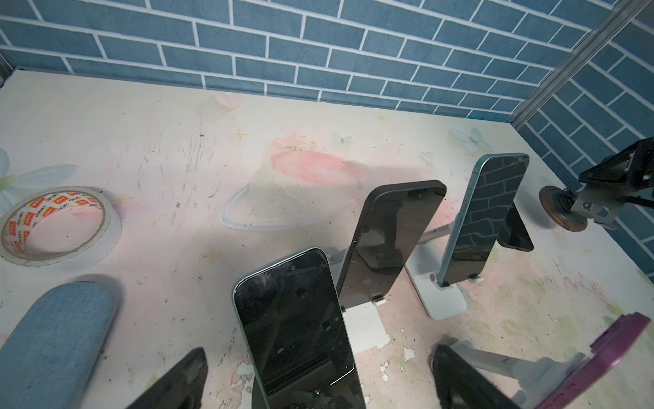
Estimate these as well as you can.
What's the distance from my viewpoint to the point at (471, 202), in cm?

~23.0 cm.

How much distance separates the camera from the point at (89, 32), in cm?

~37.7 cm.

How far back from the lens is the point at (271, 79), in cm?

~49.2 cm.

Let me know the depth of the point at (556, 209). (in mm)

~406 mm.

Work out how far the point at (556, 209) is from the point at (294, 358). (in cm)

~51.6 cm.

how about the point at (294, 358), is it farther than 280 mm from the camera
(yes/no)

No.

